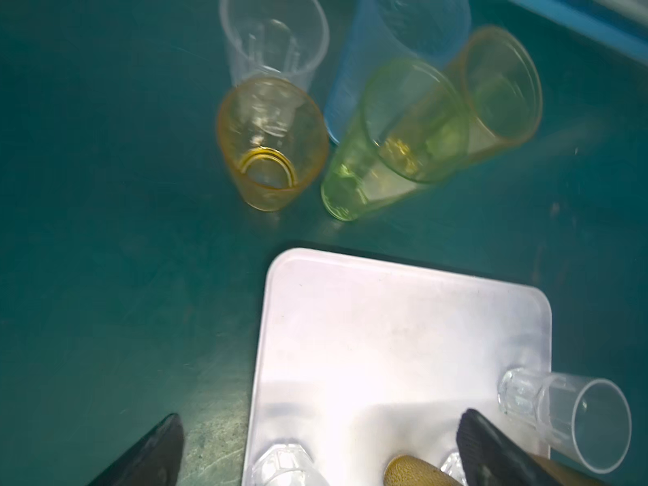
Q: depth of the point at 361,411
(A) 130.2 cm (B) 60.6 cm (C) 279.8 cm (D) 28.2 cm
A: D
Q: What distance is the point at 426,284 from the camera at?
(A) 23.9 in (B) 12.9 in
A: B
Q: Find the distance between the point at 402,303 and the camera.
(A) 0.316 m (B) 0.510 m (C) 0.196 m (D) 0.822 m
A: A
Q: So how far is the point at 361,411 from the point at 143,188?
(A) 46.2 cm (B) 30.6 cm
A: B
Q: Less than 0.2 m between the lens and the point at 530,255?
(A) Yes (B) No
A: B
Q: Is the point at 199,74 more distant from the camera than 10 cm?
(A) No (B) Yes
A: B
